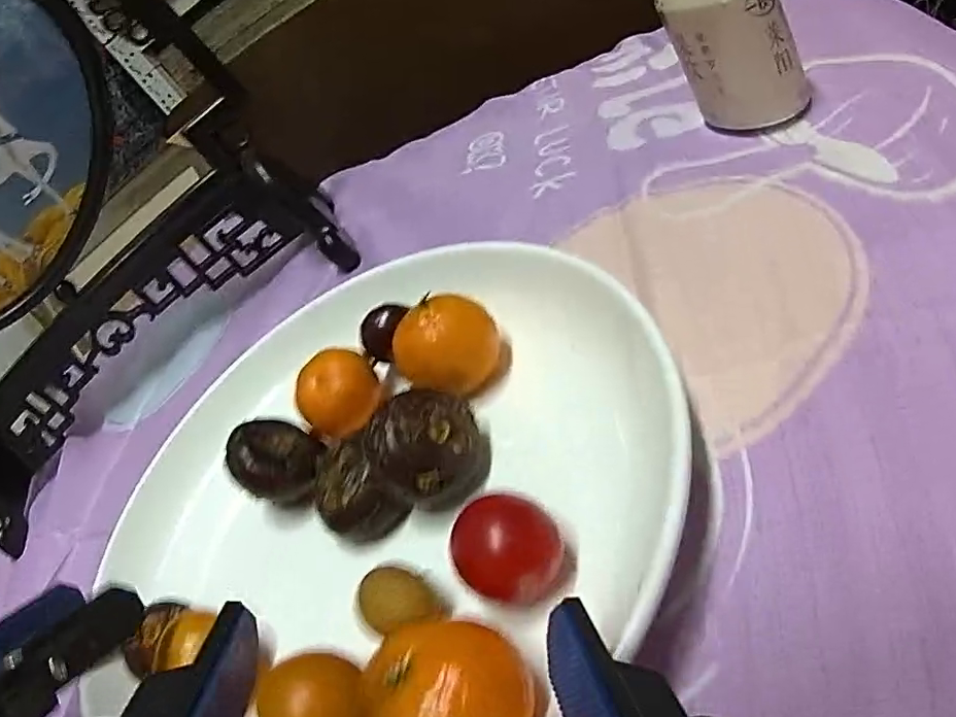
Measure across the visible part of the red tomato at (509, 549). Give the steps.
True span ≈ 2.9 cm
Edges: (471, 589), (547, 512)
Apparent span = sqrt((547 - 471)^2 + (589 - 512)^2) = 108 px
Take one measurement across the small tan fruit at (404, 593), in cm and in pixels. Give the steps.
True span ≈ 2.4 cm
Edges: (356, 608), (434, 585)
Apparent span = sqrt((434 - 356)^2 + (608 - 585)^2) = 81 px
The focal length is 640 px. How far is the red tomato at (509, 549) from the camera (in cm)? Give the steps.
Depth = focal length * true span / apparent span = 640 * 2.9 / 108 = 17.2 cm
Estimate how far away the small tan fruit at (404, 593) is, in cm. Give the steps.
Depth = focal length * true span / apparent span = 640 * 2.4 / 81 = 19.0 cm
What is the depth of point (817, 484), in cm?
14.8
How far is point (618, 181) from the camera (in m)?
0.29
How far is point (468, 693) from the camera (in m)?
0.13
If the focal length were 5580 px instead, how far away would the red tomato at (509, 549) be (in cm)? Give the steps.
Depth = focal length * true span / apparent span = 5580 * 2.9 / 108 = 149.8 cm
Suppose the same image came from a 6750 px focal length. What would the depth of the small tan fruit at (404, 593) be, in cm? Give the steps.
Depth = focal length * true span / apparent span = 6750 * 2.4 / 81 = 200.0 cm
